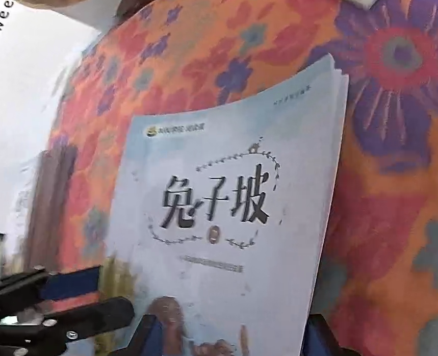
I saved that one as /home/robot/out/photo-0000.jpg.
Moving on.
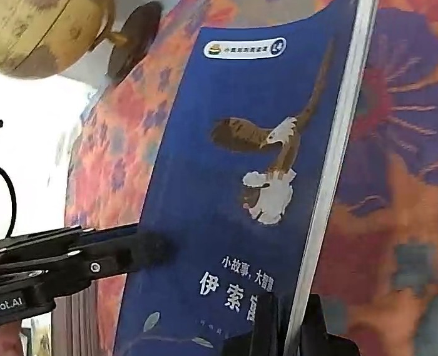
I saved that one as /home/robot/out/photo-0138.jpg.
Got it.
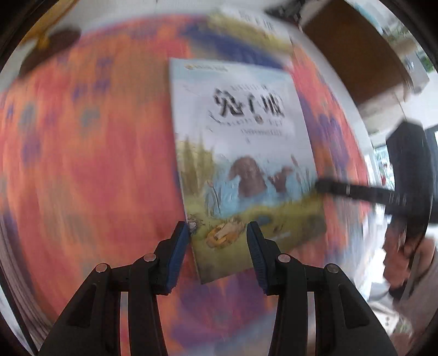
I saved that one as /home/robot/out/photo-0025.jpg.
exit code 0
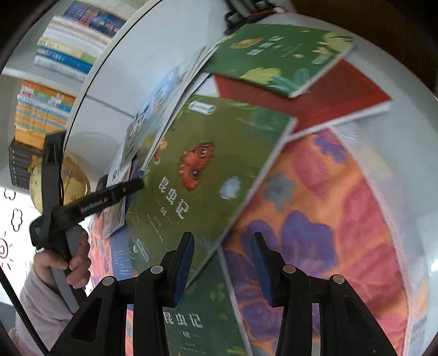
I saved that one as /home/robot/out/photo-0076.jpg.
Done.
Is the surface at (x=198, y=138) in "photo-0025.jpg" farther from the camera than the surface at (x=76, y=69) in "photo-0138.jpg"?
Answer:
no
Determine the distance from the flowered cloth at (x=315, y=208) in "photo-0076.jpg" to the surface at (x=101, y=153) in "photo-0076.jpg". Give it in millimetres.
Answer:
564 mm
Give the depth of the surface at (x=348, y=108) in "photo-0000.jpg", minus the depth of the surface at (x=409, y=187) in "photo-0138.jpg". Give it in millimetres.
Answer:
-39 mm
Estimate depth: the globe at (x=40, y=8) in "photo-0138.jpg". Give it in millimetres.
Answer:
373 mm
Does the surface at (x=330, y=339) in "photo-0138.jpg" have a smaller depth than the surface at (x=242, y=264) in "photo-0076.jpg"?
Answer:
yes
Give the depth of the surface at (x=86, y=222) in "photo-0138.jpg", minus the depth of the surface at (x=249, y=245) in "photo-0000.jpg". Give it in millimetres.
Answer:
386 mm
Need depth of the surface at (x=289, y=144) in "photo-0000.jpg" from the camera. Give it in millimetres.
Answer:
130 mm
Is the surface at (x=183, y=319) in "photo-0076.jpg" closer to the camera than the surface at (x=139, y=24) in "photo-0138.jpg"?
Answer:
yes
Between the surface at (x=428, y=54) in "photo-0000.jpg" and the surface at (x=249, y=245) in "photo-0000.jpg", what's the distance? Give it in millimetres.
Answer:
110 mm
